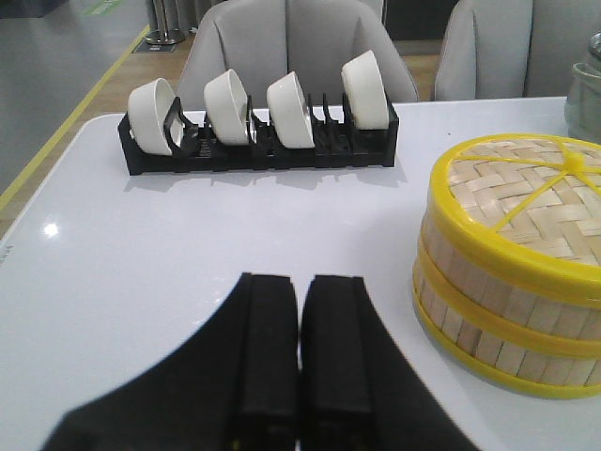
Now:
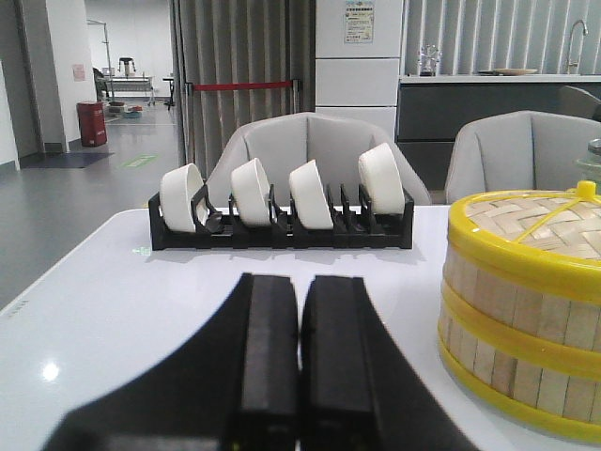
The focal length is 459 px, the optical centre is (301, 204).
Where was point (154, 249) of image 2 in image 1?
[131, 174]
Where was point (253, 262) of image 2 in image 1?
[234, 188]
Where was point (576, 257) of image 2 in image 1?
[549, 257]
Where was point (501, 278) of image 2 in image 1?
[475, 264]
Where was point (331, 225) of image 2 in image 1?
[312, 145]
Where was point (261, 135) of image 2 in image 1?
[235, 20]
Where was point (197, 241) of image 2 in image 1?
[175, 164]
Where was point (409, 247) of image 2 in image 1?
[392, 165]
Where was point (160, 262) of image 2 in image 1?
[139, 191]
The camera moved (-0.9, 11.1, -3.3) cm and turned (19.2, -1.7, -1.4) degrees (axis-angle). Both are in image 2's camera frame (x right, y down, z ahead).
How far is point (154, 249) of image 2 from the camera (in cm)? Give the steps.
Match in image 1: (131, 174)
Lens distortion: small
Corrected for the turn = (131, 174) rotated by (-19.2, 1.7, 1.4) degrees = (140, 326)
Shift in y = 326 - 249 = 77 px
Pixels from centre = 326 - 204 = 122 px
Depth = (focal length * move down - pixels from centre * move ahead) / shift = (459 * 11.1 - 122 * (-3.3)) / 77 = (5094.9 - (-402.6)) / 77 = 5497.5 / 77 = 71.4 cm
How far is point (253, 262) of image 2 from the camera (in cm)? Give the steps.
Match in image 1: (234, 188)
Lens distortion: small
Corrected for the turn = (234, 188) rotated by (-19.2, 1.7, 1.4) degrees = (244, 344)
Shift in y = 344 - 262 = 82 px
Pixels from centre = 344 - 204 = 140 px
Depth = (focal length * move down - pixels from centre * move ahead) / shift = (459 * 11.1 - 140 * (-3.3)) / 82 = (5094.9 - (-462)) / 82 = 5556.9 / 82 = 67.8 cm
